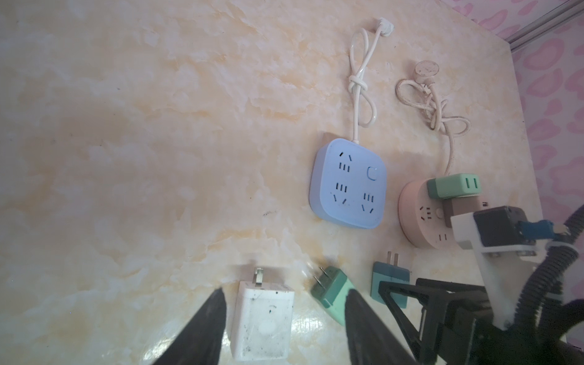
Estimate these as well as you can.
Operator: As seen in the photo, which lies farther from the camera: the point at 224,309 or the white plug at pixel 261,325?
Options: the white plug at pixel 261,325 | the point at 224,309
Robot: the white plug at pixel 261,325
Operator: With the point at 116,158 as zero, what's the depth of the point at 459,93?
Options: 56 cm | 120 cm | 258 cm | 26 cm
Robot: 26 cm
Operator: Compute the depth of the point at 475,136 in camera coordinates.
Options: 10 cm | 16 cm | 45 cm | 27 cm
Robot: 45 cm
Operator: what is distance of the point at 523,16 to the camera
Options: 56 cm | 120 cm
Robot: 56 cm
